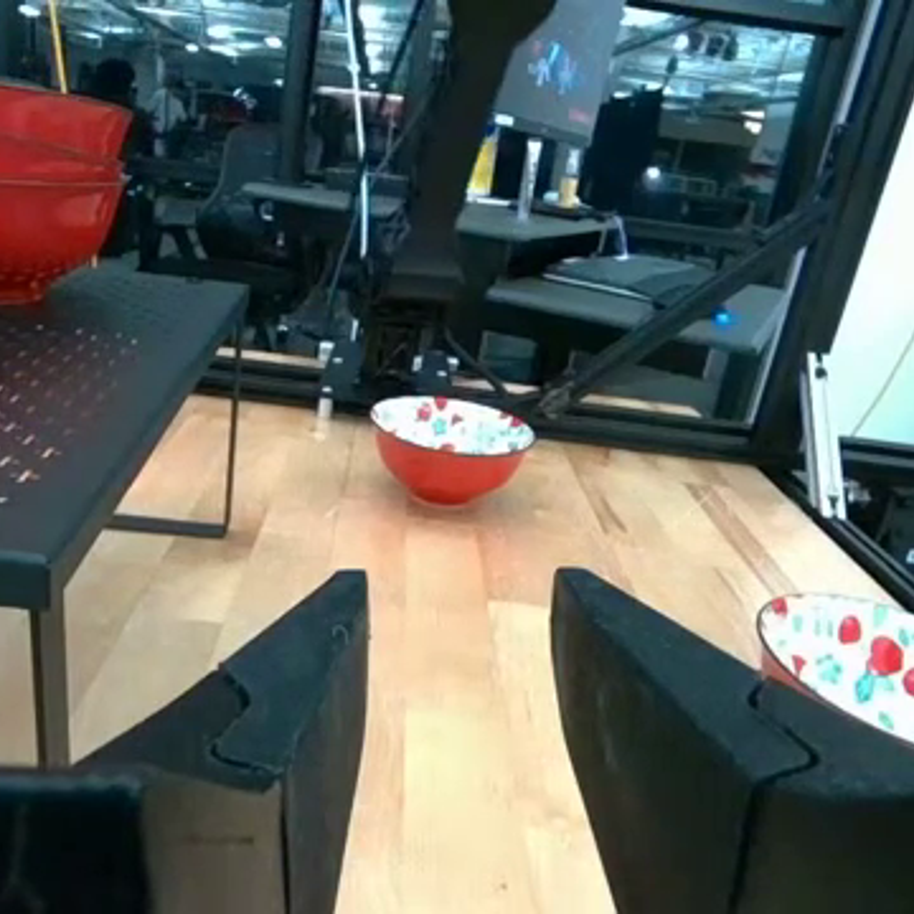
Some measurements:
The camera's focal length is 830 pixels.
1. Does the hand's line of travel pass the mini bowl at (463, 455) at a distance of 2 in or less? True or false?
False
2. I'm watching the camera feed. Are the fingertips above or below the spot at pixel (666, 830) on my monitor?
Above
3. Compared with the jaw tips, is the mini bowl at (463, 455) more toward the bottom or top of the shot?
Top
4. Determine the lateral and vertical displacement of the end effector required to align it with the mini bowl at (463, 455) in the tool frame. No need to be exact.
5 cm right, 13 cm down
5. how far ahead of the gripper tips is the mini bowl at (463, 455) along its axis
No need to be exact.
42 cm
